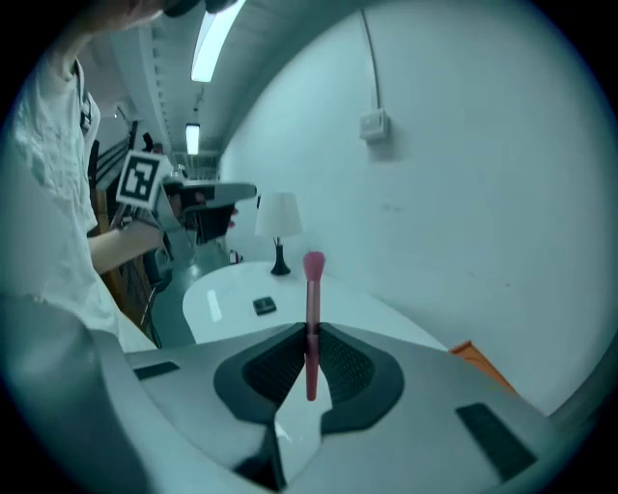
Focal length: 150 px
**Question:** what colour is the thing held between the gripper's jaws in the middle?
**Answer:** pink

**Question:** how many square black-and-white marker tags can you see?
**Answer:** there is one marker tag.

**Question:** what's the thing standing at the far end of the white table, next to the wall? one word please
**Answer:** lamp

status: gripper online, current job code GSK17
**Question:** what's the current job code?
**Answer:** it's GSK17

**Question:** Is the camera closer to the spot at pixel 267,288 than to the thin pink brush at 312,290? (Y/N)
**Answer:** N

